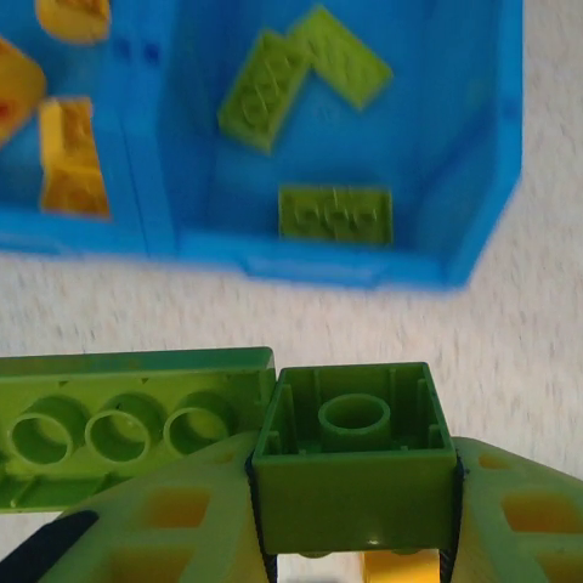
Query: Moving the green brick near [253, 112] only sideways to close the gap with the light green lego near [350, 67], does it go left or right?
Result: right
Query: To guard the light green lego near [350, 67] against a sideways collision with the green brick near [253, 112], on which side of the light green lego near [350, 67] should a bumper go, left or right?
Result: left
